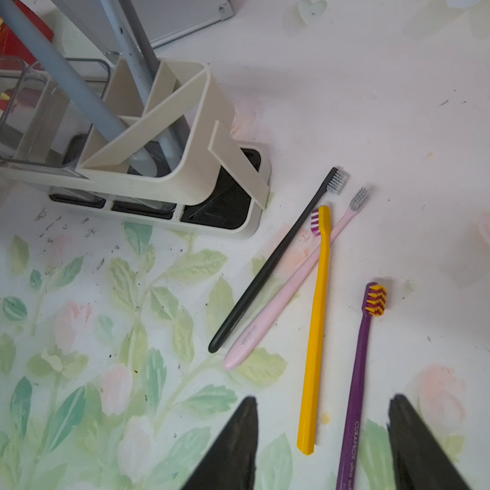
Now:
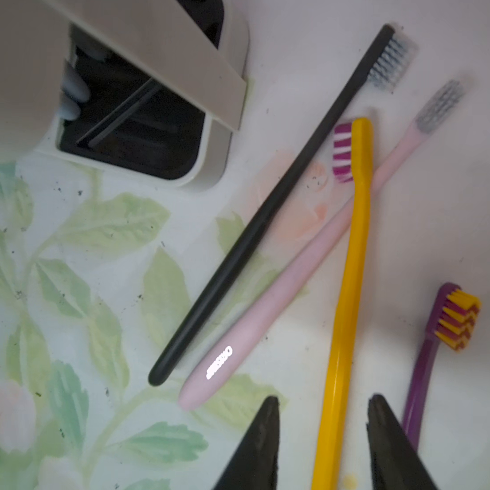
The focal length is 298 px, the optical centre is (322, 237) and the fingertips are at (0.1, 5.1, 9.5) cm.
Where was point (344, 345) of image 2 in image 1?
[318, 326]
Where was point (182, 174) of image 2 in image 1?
[236, 227]
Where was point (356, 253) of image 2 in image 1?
[322, 274]
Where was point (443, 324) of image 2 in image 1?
[368, 302]
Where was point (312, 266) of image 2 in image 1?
[300, 280]
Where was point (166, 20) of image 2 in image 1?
[242, 164]
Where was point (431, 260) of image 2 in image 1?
[363, 273]
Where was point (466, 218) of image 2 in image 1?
[379, 250]
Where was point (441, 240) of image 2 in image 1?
[367, 262]
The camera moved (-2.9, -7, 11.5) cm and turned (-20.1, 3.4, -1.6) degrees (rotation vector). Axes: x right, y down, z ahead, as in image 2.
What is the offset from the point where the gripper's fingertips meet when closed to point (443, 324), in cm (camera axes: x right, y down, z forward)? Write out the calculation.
Same point in image 1: (368, 302)
Lens distortion: small
With the camera's turn undone = (368, 302) rotated by (20.1, -3.4, 1.6) degrees = (349, 197)
Disparity in y = 197 - 324 = -127 px
Pixels from centre = 197 - 237 = -40 px
Depth = (focal length * move down - pixels from centre * move ahead) / disparity = (298 * (-7) - (-40) * 11.5) / (-127) = (-2086 - (-460)) / (-127) = -1626 / (-127) = 12.8 cm
Right of the camera ≈ 5.2 cm
Down from the camera ≈ 3.5 cm
From the fingertips = (right, down, depth) - fingertips = (5.2, 3.5, 12.8) - (0.1, 5.1, 9.5) = (5.1, -1.6, 3.3) cm
Would closing now pinch that exact spot? no
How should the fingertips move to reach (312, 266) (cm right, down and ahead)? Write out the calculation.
Same point in image 1: (300, 280)
Lens distortion: small
With the camera's turn undone = (300, 280) rotated by (20.1, -3.4, 1.6) degrees = (282, 173)
Disparity in y = 173 - 266 = -93 px
Pixels from centre = 173 - 237 = -64 px
Depth = (focal length * move down - pixels from centre * move ahead) / disparity = (298 * (-7) - (-64) * 11.5) / (-93) = (-2086 - (-736)) / (-93) = -1350 / (-93) = 14.5 cm
Right of the camera = (x - centre x) * depth / focal length = (312 - 322) * 14.5 / 298 = -0.5 cm
Down from the camera = (y - centre y) * depth / focal length = (266 - 237) * 14.5 / 298 = 1.4 cm
From the fingertips = (right, down, depth) - fingertips = (-0.5, 1.4, 14.5) - (0.1, 5.1, 9.5) = (-0.6, -3.7, 5.0) cm
Would closing now pinch that exact spot? no
